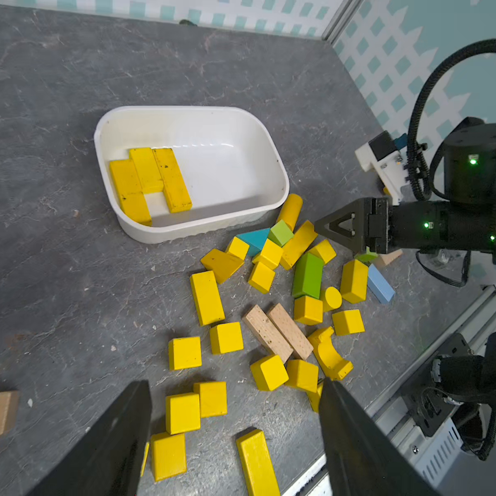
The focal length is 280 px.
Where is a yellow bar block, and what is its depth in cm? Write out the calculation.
Location: (175, 190)
Endpoints: (161, 148), (182, 211)
Apparent size = sqrt((182 - 161)^2 + (211 - 148)^2) = 66 px
Actual size: about 9.5 cm
Depth = focal length * actual size / apparent size = 280 * 9.5 / 66 = 40.3 cm
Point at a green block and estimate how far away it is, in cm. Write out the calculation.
Location: (307, 280)
Endpoints: (305, 295), (311, 253)
Apparent size = sqrt((311 - 305)^2 + (295 - 253)^2) = 42 px
Actual size: about 6.0 cm
Depth = focal length * actual size / apparent size = 280 * 6.0 / 42 = 40.0 cm
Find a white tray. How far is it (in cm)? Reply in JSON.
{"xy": [219, 140], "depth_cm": 44.6}
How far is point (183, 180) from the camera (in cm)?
38.8
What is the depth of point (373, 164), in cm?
37.1
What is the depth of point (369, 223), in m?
0.357
